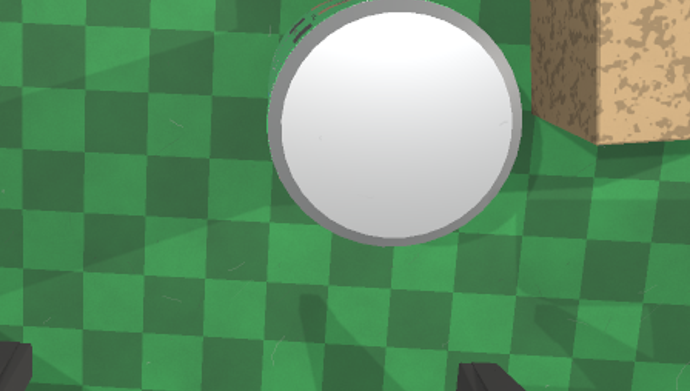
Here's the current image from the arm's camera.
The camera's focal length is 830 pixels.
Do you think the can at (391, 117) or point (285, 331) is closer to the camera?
The can at (391, 117)
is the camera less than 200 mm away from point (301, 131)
No
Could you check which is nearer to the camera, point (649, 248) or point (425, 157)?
Point (425, 157)
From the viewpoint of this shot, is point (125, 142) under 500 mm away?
Yes
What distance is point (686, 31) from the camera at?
282 mm
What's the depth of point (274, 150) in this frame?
244 mm
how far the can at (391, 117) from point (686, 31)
108 mm
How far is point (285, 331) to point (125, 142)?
110 mm
